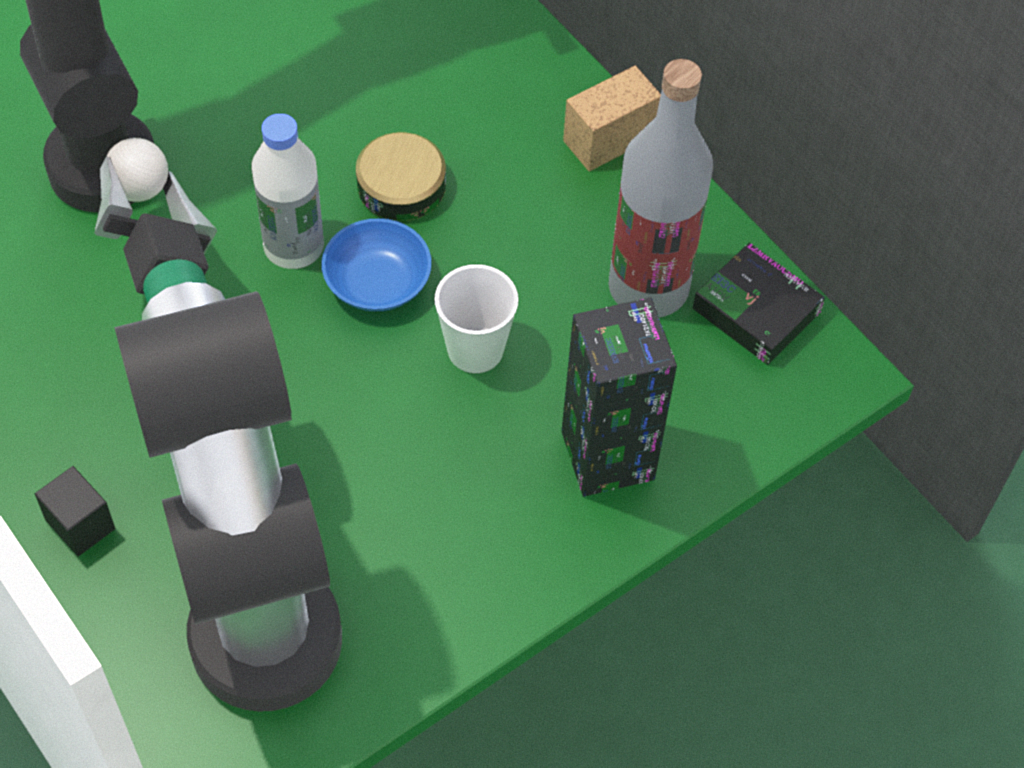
**Compute the norm of the vector from the spot at pixel 648,181 to the bottle at pixel 287,195. [metres]**
Around 0.32 m

**Compute the depth of the box at pixel 758,303 in camera coordinates. [metres]**
Around 1.74 m

**From the viewpoint of this shot, is the bottle at pixel 287,195 under 0.8 m away?**
No

